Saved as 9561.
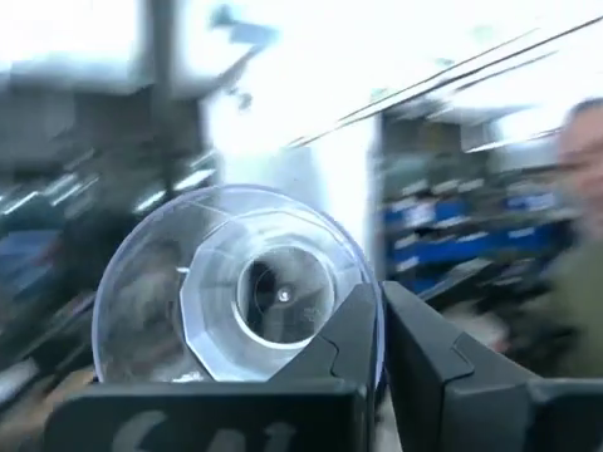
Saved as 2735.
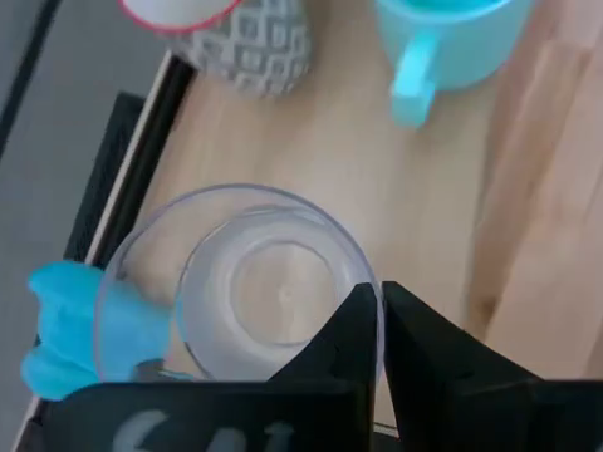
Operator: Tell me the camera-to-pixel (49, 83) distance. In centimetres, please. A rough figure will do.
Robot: 163 cm
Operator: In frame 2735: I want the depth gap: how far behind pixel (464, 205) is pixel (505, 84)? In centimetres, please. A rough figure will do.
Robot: 14 cm
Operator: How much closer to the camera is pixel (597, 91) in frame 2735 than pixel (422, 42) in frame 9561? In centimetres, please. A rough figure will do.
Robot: 314 cm
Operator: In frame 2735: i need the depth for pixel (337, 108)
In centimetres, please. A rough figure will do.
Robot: 28 cm
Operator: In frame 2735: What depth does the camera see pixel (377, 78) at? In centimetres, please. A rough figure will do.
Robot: 27 cm
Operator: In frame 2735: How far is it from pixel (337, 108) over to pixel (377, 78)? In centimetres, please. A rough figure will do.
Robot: 3 cm
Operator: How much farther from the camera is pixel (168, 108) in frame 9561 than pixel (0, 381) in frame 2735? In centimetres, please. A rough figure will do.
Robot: 262 cm
